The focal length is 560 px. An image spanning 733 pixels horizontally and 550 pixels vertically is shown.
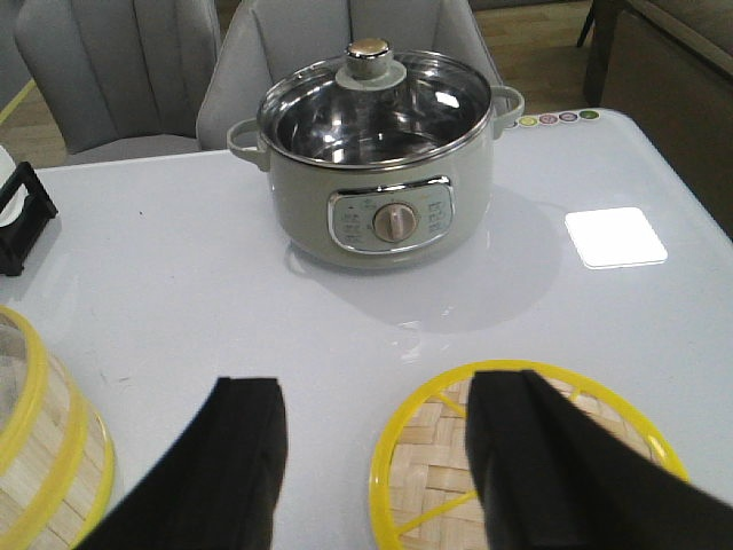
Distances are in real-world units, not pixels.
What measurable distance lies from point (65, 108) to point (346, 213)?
116.2cm

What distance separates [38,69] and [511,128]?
3.692 feet

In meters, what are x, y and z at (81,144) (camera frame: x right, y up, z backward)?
(-0.714, 0.297, -1.445)

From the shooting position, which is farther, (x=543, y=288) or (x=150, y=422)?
(x=543, y=288)

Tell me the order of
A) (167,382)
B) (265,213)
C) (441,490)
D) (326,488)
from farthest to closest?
(265,213) > (167,382) > (326,488) > (441,490)

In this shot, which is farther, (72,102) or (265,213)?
(72,102)

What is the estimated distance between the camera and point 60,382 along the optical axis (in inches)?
16.02

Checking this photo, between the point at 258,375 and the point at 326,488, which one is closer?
the point at 326,488

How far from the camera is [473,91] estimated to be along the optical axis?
0.57m

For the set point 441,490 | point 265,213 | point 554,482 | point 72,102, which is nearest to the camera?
point 554,482

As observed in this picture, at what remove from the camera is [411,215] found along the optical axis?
517 mm

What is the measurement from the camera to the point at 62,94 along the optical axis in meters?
1.36

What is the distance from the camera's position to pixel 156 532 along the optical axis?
71mm

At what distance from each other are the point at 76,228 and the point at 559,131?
641 mm

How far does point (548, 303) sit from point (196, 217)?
426 millimetres

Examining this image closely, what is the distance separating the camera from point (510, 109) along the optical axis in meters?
0.59

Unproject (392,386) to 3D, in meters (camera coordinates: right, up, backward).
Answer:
(0.026, -0.109, -0.493)

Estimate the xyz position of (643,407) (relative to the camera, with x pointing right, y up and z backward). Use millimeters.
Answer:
(226, -117, -459)

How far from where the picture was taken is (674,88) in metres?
1.32

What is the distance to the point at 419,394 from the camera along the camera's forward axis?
461 millimetres

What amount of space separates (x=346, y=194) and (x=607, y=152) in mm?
399

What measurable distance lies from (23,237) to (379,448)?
506mm

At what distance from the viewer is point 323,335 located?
0.54m
